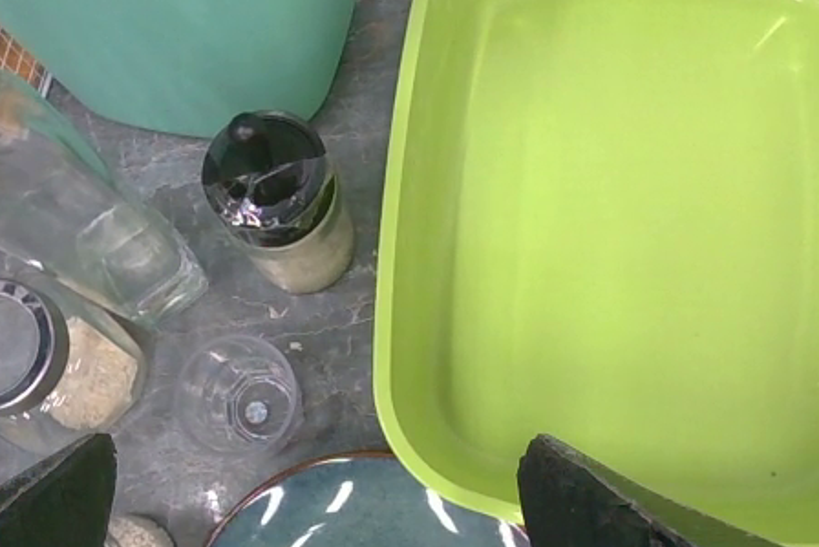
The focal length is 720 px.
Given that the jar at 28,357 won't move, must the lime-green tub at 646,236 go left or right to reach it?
left
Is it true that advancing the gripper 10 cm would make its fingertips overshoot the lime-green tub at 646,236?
No.
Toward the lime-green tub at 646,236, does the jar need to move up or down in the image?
up
